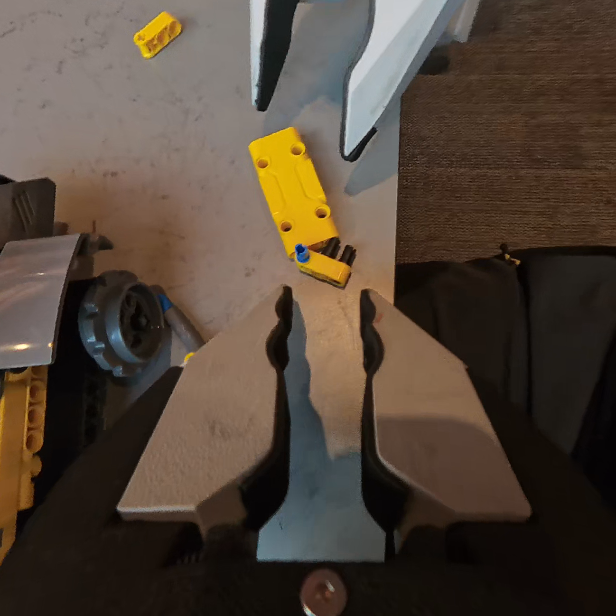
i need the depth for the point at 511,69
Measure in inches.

36.7 inches.

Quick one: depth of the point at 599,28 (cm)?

92.7 centimetres.

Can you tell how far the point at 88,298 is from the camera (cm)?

13.4 centimetres.

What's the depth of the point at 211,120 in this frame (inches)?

7.6 inches.

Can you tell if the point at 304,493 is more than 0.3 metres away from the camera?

No.

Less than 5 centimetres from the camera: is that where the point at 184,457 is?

No.

